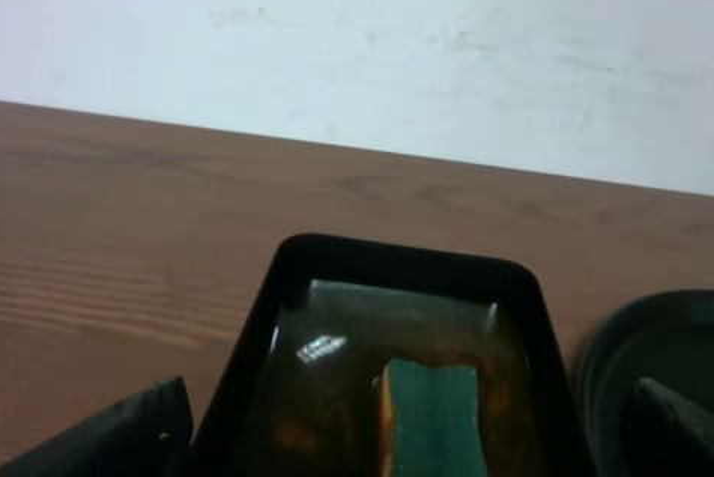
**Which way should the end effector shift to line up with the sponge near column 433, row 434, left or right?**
right

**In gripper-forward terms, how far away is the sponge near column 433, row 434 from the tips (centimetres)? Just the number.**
10.2

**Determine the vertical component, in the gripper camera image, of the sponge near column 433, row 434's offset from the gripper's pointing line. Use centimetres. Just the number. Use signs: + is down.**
+12.5

